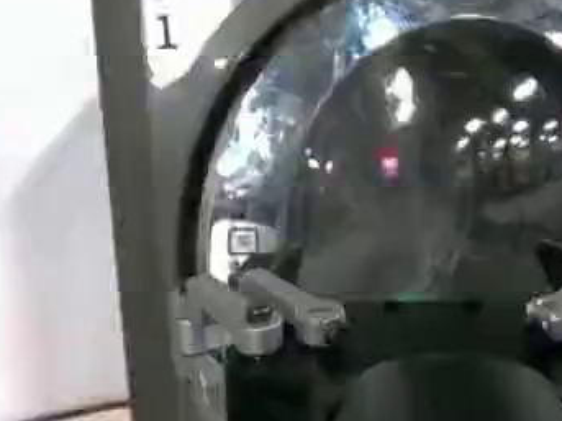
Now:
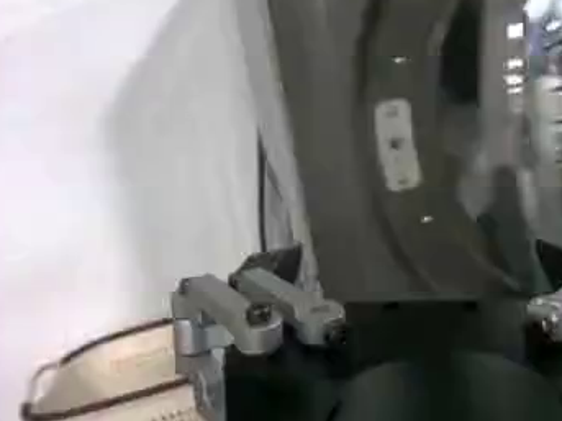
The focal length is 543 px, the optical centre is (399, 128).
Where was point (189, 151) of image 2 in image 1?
[97, 237]
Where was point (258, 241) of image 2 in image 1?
hidden
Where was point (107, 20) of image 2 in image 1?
[27, 99]
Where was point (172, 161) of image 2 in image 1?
[78, 246]
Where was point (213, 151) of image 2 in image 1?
hidden
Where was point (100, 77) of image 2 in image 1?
[12, 156]
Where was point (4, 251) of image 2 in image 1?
out of view
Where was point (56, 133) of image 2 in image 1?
out of view
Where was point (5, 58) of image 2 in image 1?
out of view
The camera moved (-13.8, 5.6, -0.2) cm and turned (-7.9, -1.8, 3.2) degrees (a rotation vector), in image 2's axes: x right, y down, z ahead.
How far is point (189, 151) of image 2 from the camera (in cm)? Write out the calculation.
Match in image 1: (97, 237)
Lens distortion: small
Corrected for the turn = (97, 237) rotated by (7.9, 1.8, -3.2) degrees = (129, 175)
Parallax in x = 129 - 189 = -60 px
Pixels from centre = 129 - 399 = -270 px
Depth = (focal length * move right - pixels from centre * move ahead) / parallax = (543 * (-13.8) - (-270) * (-0.2)) / (-60) = (-7493.4 - 54) / (-60) = -7547.4 / (-60) = 125.8 cm
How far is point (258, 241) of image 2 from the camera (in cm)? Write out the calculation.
Match in image 1: hidden, so can't triangulate
Depth by eye ~ 128.6 cm
